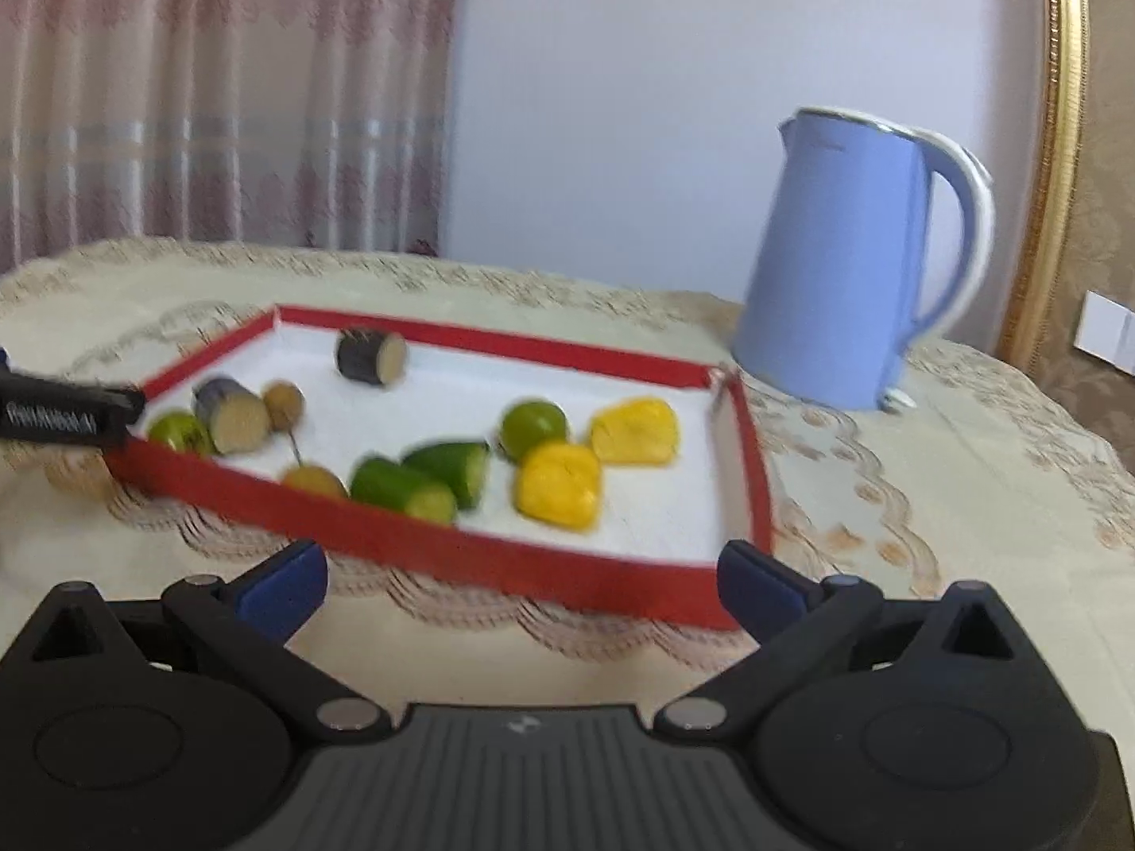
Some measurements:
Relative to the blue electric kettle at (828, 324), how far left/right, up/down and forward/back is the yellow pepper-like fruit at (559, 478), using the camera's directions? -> Left: 0.217 meters, then down: 0.093 meters, then back: 0.146 meters
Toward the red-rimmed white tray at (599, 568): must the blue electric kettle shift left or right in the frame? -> Left
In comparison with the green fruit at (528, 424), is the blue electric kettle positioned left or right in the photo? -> Right
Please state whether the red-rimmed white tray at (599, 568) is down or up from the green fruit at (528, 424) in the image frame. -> Down
